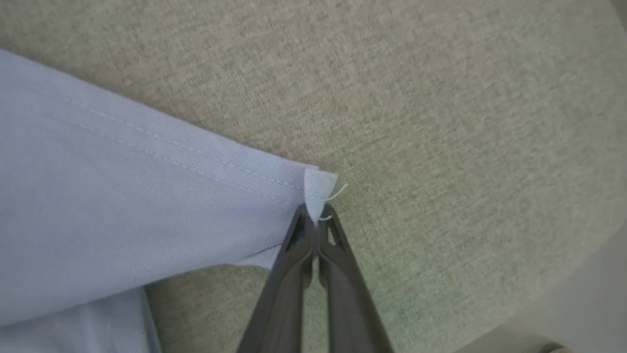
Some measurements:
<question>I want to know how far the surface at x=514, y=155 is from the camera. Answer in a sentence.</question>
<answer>Along the camera's viewing axis, the surface at x=514, y=155 is 13.0 centimeters out.</answer>
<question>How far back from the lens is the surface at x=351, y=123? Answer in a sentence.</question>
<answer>Looking through the camera, the surface at x=351, y=123 is about 12.5 centimeters away.</answer>
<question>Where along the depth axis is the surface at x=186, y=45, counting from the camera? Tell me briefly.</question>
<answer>The camera depth at the surface at x=186, y=45 is 11.8 centimeters.</answer>
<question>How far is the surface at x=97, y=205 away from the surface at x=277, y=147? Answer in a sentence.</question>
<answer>The direct distance between the surface at x=97, y=205 and the surface at x=277, y=147 works out to 7.8 centimeters.</answer>
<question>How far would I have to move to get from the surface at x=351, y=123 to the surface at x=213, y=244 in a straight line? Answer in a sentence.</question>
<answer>Measured in 3D, the distance from the surface at x=351, y=123 to the surface at x=213, y=244 is 8.3 centimeters.</answer>
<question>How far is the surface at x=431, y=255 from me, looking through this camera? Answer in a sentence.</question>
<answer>The surface at x=431, y=255 lies at roughly 12.7 centimeters from the camera.</answer>
